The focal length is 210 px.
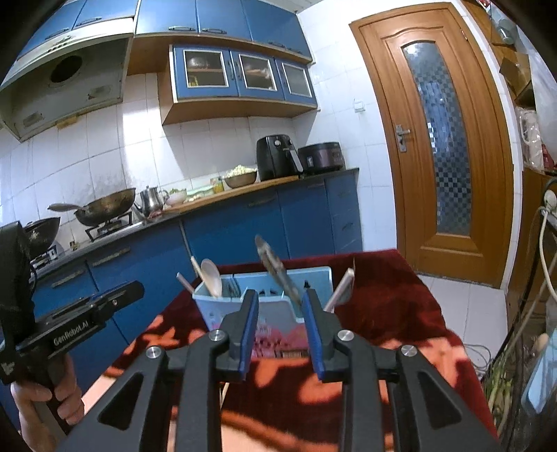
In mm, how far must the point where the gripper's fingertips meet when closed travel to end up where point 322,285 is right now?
169

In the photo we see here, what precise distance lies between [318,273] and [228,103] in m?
1.147

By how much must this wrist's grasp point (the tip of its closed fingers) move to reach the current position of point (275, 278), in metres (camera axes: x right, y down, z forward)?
(-0.006, 0.015, 0.163)

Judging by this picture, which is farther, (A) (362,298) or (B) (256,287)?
(A) (362,298)

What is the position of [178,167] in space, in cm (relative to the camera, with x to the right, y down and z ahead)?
(-59.5, -44.0, 110.9)

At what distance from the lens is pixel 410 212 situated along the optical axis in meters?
1.228

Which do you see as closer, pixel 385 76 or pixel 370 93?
pixel 385 76

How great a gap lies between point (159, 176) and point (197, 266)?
1.000m

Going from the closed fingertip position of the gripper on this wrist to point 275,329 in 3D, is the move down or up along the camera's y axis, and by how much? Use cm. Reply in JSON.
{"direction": "down", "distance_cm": 7.5}

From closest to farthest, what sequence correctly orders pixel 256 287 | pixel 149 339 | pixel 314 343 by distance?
pixel 314 343 < pixel 256 287 < pixel 149 339

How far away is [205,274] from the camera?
0.318 m

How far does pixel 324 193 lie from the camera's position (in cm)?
121.6

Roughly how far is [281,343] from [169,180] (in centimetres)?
115.1

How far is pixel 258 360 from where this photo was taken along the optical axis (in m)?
0.274

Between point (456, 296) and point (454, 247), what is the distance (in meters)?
0.325

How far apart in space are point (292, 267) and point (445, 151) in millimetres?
1200

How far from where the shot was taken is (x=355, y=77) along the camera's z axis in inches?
43.11

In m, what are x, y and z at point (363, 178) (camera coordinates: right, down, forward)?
(0.610, -0.454, 1.411)

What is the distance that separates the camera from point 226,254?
0.839m

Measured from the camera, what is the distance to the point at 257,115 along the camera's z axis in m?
1.370

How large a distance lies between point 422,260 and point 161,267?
153.6 cm

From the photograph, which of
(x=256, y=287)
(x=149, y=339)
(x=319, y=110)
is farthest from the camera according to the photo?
(x=319, y=110)

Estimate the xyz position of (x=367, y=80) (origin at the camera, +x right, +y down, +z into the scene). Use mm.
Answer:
(599, -1100, 1054)

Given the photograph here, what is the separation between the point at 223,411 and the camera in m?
0.191

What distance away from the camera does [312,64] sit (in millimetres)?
1259

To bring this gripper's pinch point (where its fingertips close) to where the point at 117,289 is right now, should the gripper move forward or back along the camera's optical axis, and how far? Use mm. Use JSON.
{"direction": "forward", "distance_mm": 20}
